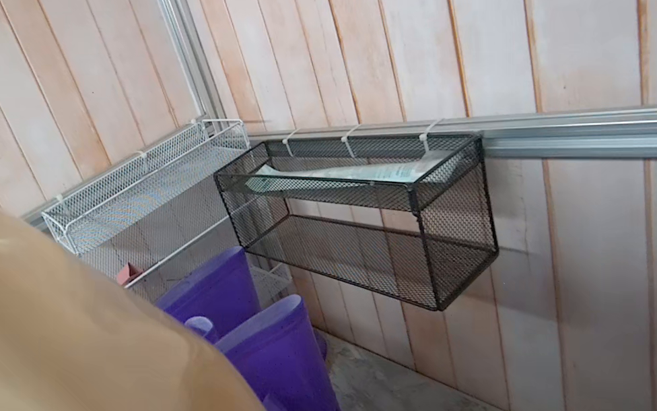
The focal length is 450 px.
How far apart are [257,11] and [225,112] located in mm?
195

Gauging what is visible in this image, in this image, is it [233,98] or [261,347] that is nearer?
[261,347]

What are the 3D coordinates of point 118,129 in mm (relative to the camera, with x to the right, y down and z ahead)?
(-350, -121, 699)

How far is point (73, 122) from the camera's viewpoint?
64.6 centimetres

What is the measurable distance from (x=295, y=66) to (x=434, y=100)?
0.681ft

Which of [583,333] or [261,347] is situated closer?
[261,347]

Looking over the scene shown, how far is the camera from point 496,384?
28.87 inches

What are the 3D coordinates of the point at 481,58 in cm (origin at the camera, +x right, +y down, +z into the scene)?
(14.8, -14.3, 54.8)

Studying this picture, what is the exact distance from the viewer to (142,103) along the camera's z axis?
0.728 m

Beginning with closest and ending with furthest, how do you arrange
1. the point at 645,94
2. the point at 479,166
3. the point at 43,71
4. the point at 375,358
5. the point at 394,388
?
1. the point at 645,94
2. the point at 479,166
3. the point at 43,71
4. the point at 394,388
5. the point at 375,358

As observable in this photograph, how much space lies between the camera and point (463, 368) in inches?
29.83

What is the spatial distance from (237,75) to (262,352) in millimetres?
467

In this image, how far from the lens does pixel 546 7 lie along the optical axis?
1.620 feet

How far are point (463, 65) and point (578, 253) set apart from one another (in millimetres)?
223

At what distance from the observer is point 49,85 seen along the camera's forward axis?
24.29 inches

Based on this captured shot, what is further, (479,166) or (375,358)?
(375,358)

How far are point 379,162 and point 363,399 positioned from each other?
1.224 ft

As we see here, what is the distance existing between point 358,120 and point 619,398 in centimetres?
42.2

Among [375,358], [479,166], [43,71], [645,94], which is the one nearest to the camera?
[645,94]

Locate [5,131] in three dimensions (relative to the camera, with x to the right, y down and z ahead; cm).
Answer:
(-47.8, -10.6, 57.4)

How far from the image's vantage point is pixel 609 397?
0.640m

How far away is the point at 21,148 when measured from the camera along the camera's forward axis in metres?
0.591

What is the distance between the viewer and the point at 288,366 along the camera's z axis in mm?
494
